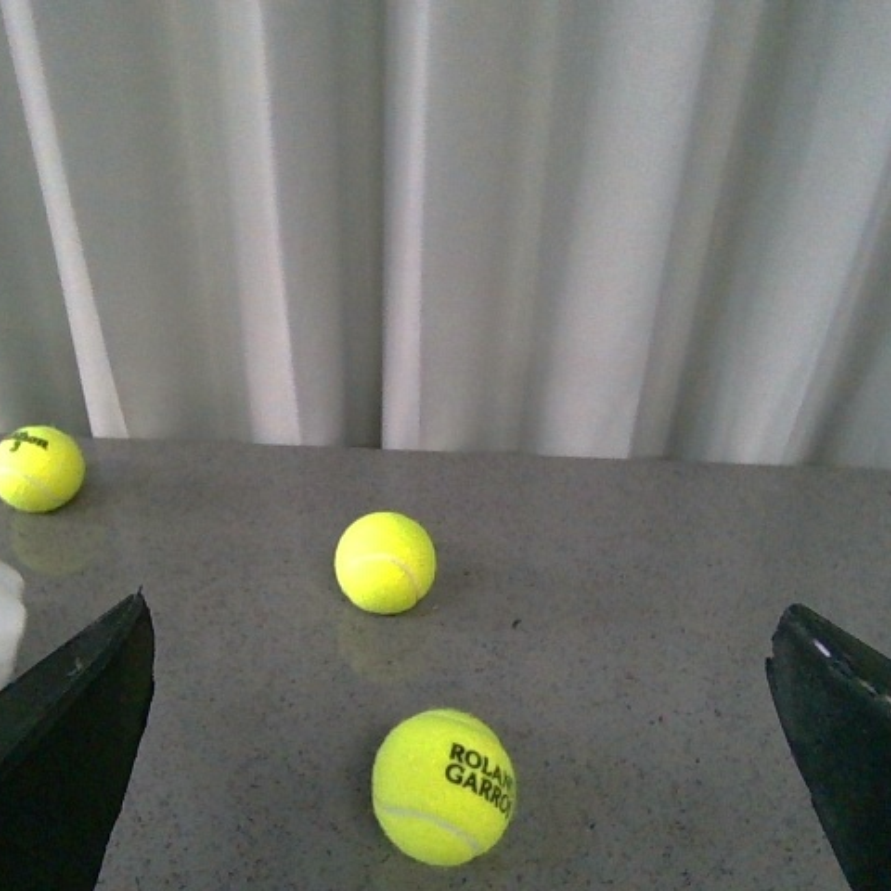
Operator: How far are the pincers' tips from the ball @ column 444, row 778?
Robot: 252 mm
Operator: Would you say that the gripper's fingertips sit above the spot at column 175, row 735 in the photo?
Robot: yes
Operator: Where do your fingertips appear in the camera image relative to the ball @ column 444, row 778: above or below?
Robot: above
